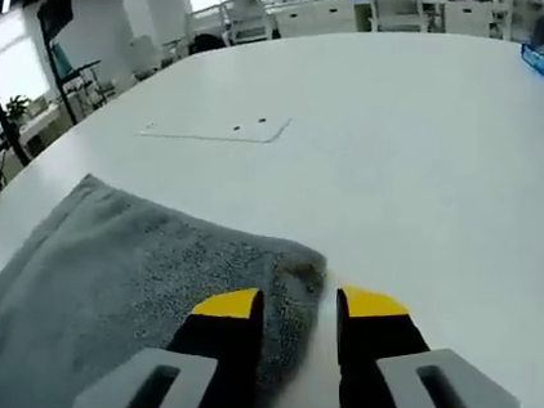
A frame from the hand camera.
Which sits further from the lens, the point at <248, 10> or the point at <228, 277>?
The point at <248, 10>.
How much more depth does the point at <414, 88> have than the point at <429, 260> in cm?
16.9 centimetres.
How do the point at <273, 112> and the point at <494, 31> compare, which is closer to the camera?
The point at <273, 112>.
